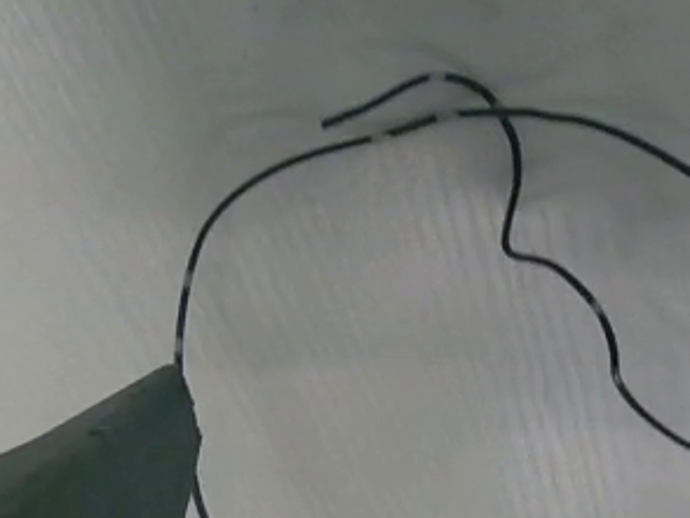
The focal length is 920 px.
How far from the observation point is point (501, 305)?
17.3cm

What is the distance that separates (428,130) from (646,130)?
37 mm

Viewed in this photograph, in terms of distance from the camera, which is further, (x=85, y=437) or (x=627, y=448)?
(x=627, y=448)

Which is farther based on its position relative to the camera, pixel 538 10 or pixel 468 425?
pixel 468 425

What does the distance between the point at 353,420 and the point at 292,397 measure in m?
0.014

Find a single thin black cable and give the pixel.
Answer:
(503,235)

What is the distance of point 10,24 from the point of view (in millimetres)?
165

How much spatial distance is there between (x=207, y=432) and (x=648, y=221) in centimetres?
10.6

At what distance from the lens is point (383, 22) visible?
0.150m

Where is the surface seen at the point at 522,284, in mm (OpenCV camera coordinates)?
(33, 5, 170)

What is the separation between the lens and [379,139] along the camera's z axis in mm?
161

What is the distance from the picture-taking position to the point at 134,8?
159 millimetres

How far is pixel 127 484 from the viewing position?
0.395 feet

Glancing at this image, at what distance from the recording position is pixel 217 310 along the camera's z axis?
0.615ft

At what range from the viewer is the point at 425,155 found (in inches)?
6.32

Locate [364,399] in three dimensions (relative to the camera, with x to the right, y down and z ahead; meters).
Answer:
(0.005, 0.029, 0.191)

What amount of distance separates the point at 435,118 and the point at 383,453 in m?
0.078

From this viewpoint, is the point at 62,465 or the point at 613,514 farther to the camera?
the point at 613,514
